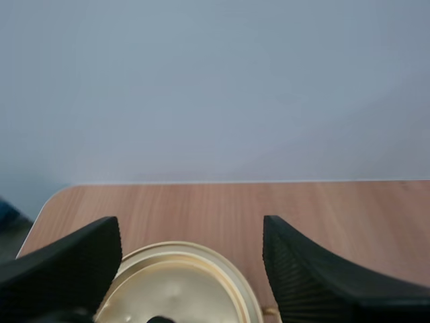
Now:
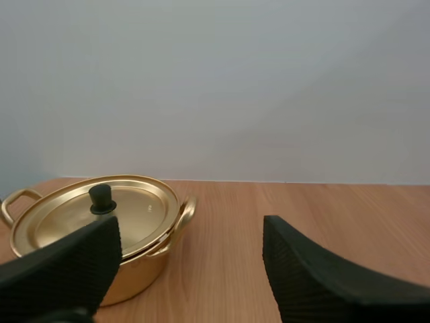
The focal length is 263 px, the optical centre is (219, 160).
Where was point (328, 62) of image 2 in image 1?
out of view
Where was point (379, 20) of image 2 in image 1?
out of view
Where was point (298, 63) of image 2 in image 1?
[418, 48]
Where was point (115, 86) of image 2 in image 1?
[121, 97]
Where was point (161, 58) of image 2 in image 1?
[190, 55]
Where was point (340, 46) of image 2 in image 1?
out of view
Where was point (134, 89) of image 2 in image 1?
[150, 98]
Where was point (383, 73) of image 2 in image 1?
out of view
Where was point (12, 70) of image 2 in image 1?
out of view
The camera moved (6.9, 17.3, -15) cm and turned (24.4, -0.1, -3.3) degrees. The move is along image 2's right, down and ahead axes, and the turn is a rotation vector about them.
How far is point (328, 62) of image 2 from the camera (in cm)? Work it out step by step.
Match in image 1: out of view, so can't triangulate
Depth by eye ≈ 42.1 cm
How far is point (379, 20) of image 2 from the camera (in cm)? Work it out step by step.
Match in image 1: out of view, so can't triangulate
Depth by eye ≈ 39.6 cm
